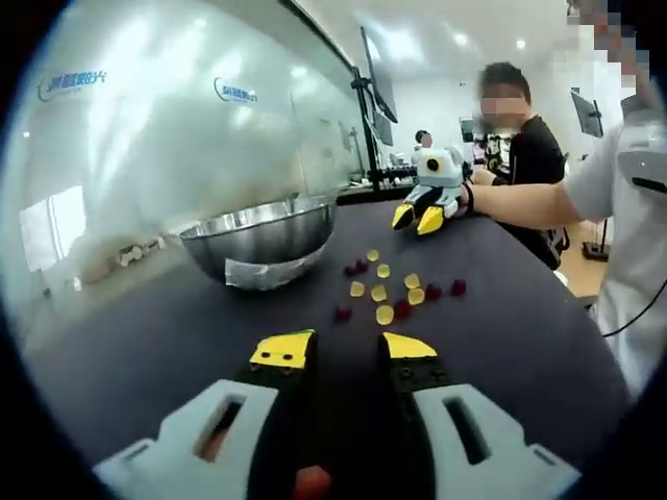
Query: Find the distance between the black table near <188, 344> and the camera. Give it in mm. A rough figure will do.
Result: It's 160 mm away.
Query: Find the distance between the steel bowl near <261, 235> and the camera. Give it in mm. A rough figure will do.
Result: It's 177 mm away.
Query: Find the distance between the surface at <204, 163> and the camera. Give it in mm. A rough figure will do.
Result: It's 584 mm away.
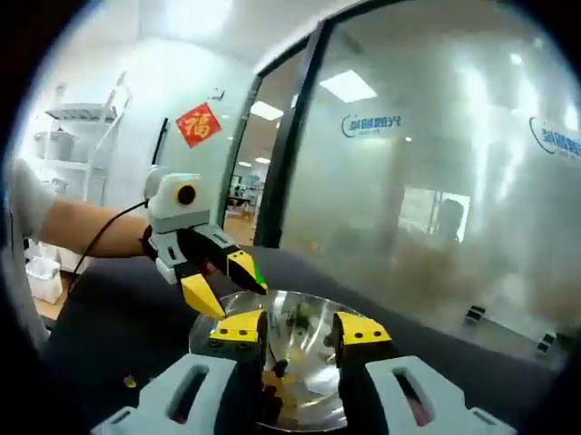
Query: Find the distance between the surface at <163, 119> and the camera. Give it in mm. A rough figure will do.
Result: It's 1267 mm away.
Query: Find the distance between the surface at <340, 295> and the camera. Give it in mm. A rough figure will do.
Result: It's 487 mm away.
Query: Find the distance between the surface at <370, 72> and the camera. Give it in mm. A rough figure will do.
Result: It's 539 mm away.
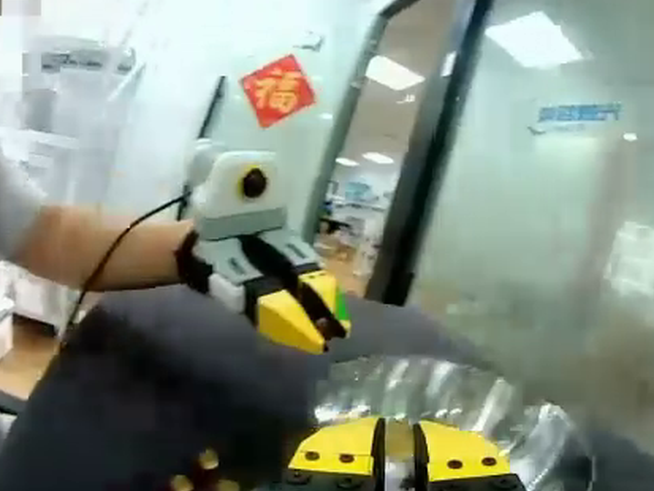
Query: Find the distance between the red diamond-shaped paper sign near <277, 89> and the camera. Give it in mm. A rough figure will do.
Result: It's 1736 mm away.
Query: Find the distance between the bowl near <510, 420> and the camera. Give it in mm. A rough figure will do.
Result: It's 212 mm away.
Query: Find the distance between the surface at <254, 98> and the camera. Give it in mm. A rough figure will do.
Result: It's 1729 mm away.
